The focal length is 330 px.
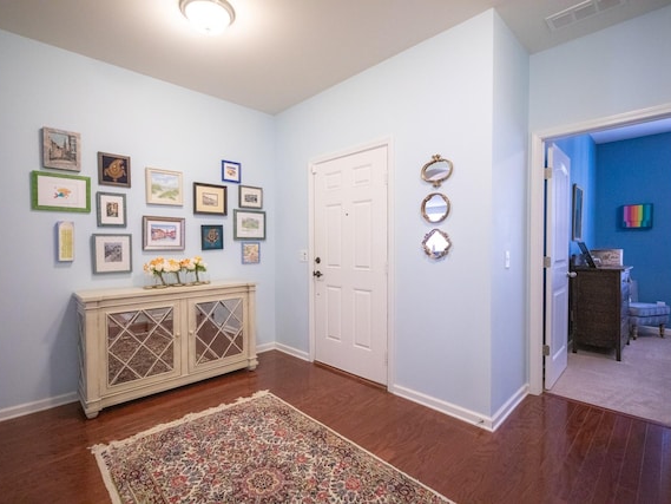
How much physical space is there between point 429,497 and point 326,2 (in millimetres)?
2918

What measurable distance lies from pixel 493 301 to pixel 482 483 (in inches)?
42.8

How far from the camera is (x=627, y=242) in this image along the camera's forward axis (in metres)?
5.23

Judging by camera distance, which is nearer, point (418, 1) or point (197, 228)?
point (418, 1)

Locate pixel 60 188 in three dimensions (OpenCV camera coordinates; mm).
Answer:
(-2190, -506, 2527)

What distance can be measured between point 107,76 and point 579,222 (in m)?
5.60

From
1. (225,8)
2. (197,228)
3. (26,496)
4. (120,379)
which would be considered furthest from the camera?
(197,228)

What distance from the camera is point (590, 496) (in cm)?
171

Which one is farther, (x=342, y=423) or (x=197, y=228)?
(x=197, y=228)

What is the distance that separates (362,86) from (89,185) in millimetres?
2509

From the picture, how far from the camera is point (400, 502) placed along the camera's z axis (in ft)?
5.30

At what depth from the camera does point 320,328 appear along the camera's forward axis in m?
3.50

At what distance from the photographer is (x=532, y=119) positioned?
111 inches

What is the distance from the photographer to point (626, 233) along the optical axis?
5.24m

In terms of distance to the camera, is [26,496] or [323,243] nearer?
[26,496]

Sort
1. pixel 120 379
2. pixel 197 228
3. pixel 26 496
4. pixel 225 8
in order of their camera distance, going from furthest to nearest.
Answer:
pixel 197 228, pixel 120 379, pixel 225 8, pixel 26 496

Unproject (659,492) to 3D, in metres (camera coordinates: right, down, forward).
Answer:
(1.64, 1.22, 1.74)

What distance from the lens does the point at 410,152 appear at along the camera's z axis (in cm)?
269

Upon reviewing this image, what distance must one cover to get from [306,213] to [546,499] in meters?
2.89

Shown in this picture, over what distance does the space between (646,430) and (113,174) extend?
4453 mm

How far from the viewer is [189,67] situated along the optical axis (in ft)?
9.39

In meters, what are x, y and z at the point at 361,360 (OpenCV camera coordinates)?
(0.24, 1.02, 3.11)

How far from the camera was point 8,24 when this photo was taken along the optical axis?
7.34 ft
